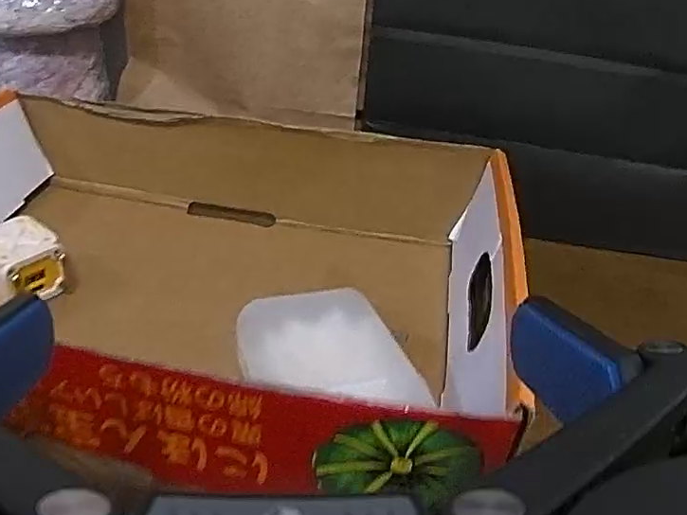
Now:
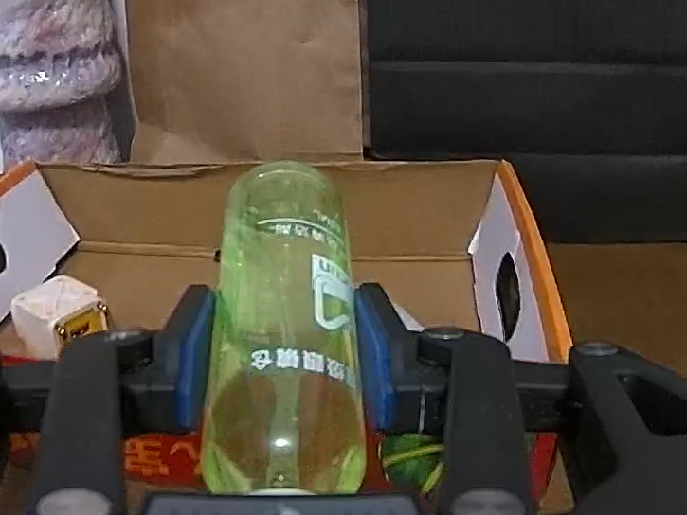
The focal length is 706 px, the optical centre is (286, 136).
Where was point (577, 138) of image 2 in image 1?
[580, 136]
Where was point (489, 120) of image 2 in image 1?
[490, 104]
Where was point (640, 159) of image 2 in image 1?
[642, 167]
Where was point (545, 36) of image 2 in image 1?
[560, 24]
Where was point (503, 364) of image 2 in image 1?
on the gripper
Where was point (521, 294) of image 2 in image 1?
[493, 305]
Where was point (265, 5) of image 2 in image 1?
out of view
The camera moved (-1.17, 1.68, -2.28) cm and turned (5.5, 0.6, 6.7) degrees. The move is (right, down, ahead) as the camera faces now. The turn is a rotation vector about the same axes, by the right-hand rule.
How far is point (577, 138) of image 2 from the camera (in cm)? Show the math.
In image 1: (580, 136)
Lens distortion: too large to triangulate
Depth ≈ 44.6 cm
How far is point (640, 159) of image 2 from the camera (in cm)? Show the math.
In image 1: (642, 167)
Lens distortion: too large to triangulate
Depth ≈ 43.7 cm
